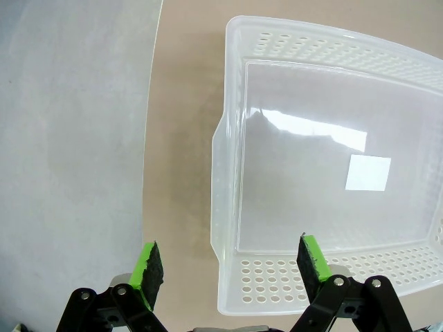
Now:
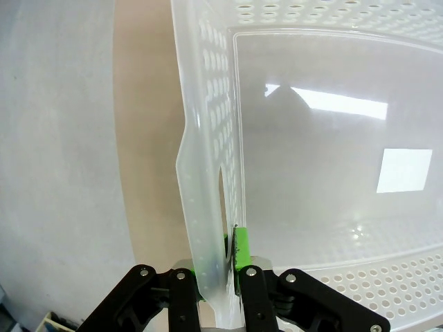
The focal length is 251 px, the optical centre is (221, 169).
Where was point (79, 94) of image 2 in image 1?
[72, 107]
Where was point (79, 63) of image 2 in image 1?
[75, 77]
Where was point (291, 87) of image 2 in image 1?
[284, 106]
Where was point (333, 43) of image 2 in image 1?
[316, 77]
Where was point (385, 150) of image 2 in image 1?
[352, 156]
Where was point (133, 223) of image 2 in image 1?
[148, 209]
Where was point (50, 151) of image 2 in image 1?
[36, 160]
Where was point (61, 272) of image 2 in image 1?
[35, 284]
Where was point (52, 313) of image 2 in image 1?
[21, 325]
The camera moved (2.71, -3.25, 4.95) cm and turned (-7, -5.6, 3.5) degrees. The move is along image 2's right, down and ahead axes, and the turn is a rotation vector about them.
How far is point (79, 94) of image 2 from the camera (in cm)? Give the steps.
Match in image 1: (72, 107)
Lens distortion: too large to triangulate
Depth ≈ 103.3 cm
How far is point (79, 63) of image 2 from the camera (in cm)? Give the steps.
Match in image 1: (75, 77)
Lens distortion: too large to triangulate
Depth ≈ 97.6 cm
